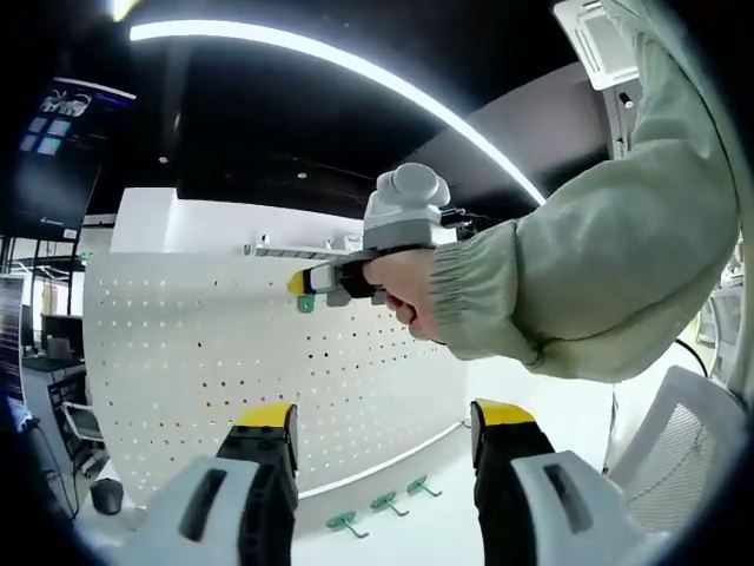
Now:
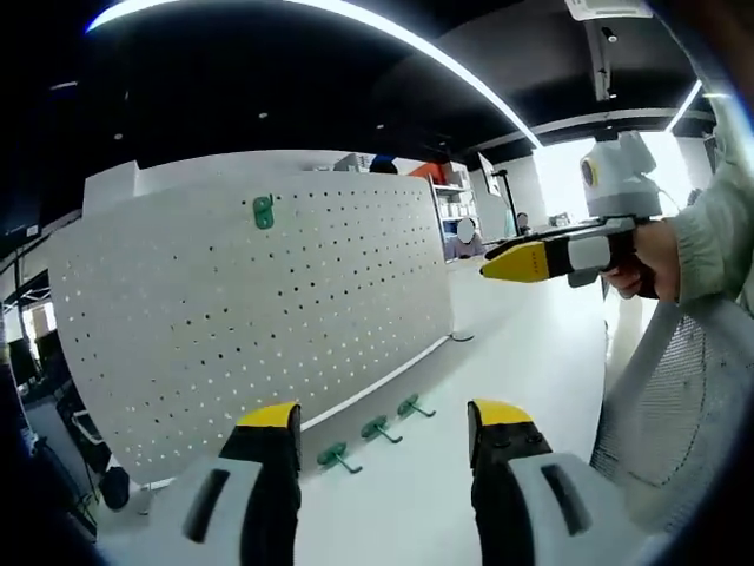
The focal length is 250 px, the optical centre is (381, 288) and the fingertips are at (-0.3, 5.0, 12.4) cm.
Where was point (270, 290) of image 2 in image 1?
[285, 353]
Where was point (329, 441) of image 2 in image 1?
[339, 509]
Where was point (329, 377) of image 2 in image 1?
[330, 443]
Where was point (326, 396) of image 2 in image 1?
[328, 460]
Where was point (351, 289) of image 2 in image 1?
[363, 364]
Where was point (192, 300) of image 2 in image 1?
[208, 348]
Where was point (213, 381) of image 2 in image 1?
[217, 424]
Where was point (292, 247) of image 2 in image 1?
[313, 316]
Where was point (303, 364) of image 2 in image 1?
[306, 427]
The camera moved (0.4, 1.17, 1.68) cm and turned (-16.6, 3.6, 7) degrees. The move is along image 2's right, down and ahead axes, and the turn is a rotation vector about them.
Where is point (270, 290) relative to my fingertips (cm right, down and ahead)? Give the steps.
Match in image 1: (285, 353)
Lens distortion: small
Corrected for the turn = (285, 353) rotated by (16.6, -3.6, -7) degrees = (275, 292)
Shift in x = 275 - 270 = 5 px, too small to triangulate
Depth ≈ 30.1 cm
Right of the camera ≈ -14.4 cm
Down from the camera ≈ 0.3 cm
From the fingertips = (right, down, depth) - fingertips = (-14.4, 0.3, 30.1) - (-0.3, 5.0, 12.4) = (-14.1, -4.7, 17.7) cm
Is that point where the fingertips would close? no
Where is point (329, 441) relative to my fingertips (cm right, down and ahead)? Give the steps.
Match in image 1: (339, 509)
Lens distortion: too large to triangulate
Depth ≈ 28.7 cm
Right of the camera ≈ -7.0 cm
Down from the camera ≈ 20.8 cm
From the fingertips = (right, down, depth) - fingertips = (-7.0, 20.8, 28.7) - (-0.3, 5.0, 12.4) = (-6.7, 15.8, 16.3) cm
Is that point where the fingertips would close? no
